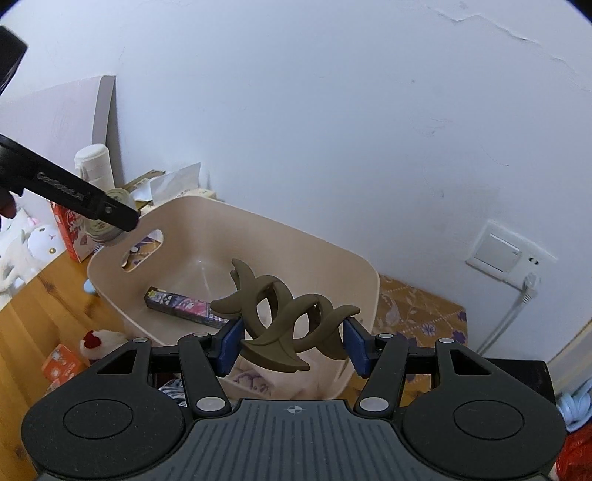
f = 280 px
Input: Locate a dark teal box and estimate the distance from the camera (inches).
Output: This photo doesn't show any dark teal box.
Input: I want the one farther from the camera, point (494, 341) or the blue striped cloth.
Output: I don't see any blue striped cloth in this image.
Input: Give a pixel on the wall socket, and its distance along the optical axis in inches.
Output: (511, 255), 14 in
Input: Which is the far one, point (97, 268) or point (323, 163)?
Output: Point (323, 163) is the farther one.
